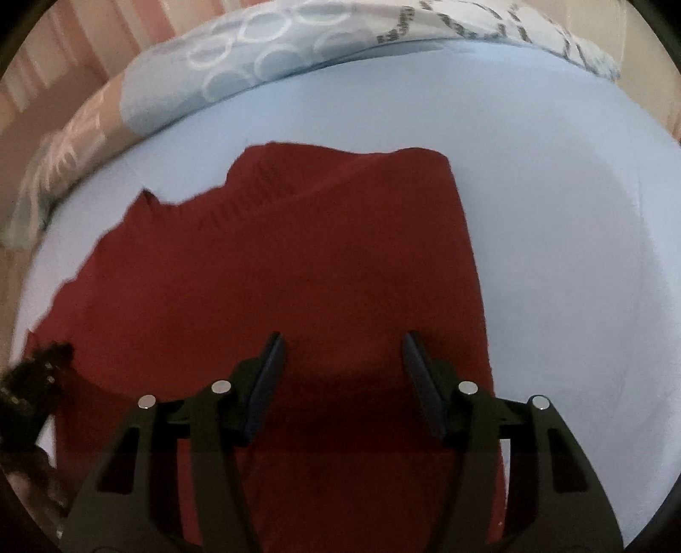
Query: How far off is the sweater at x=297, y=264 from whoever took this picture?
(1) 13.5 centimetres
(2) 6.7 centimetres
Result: (1) 13.5 centimetres
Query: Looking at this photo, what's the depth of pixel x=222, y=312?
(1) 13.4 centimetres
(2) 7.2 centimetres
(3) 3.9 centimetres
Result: (1) 13.4 centimetres
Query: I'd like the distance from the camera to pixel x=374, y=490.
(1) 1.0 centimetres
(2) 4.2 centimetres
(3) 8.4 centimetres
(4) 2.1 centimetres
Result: (3) 8.4 centimetres
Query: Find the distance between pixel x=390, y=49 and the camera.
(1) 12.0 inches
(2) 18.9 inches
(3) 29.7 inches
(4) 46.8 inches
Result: (1) 12.0 inches
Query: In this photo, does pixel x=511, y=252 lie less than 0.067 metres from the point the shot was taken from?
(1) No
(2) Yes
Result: (1) No
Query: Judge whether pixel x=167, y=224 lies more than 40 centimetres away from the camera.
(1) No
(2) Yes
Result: (1) No
